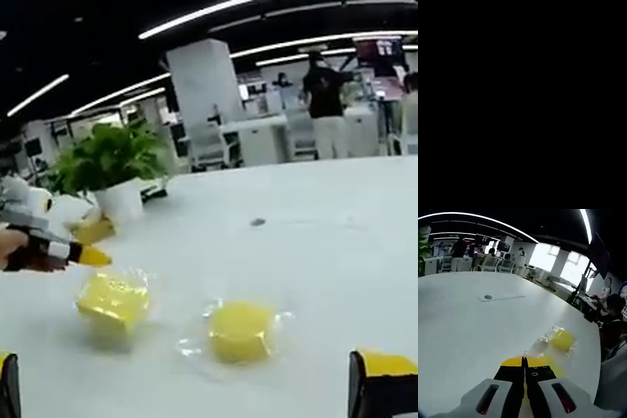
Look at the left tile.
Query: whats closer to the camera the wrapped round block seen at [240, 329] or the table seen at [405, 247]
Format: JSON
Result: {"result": "wrapped round block"}
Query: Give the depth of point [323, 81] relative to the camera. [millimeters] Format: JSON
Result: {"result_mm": 2565}
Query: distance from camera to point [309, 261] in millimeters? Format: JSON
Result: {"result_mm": 487}
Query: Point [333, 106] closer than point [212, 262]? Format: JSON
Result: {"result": false}
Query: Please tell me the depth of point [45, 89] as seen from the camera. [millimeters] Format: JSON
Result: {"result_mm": 4538}
